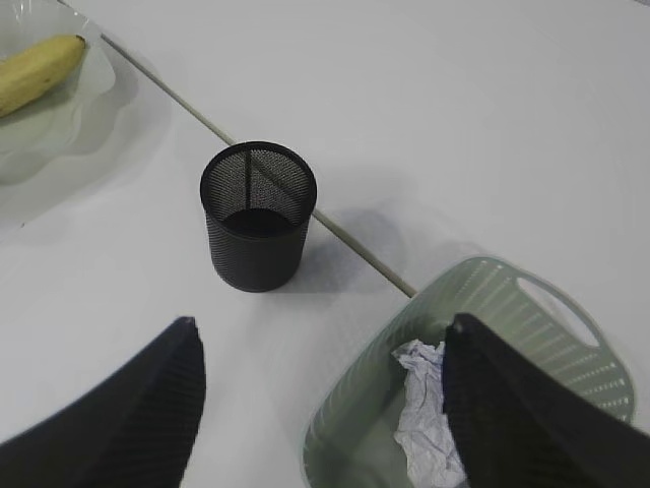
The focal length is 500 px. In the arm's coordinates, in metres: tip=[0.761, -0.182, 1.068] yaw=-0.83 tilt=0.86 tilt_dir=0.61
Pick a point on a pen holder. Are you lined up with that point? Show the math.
Pen holder: pixel (258, 215)
Going straight down, the gripper lands at: (261, 411)
Gap right in the image ≈ -0.009 m
Gap up in the image ≈ 0.164 m
Image right, in the arm's axes = (cos(yaw), sin(yaw)) = (cos(-0.83), sin(-0.83)) = (0.675, -0.738)
Image up, in the arm's axes = (-sin(yaw), cos(yaw)) = (0.738, 0.675)
Move = gap right × image right + gap up × image up = -0.009 × (0.675, -0.738) + 0.164 × (0.738, 0.675) = (0.115, 0.117) m
New position = tip + move = (0.761, -0.182) + (0.115, 0.117) = (0.876, -0.065) m
Distance to move = √(0.115² + 0.117²) = 0.164 m
Lined up (within 0.02 m)? 0.164 ≥ 0.02, so no
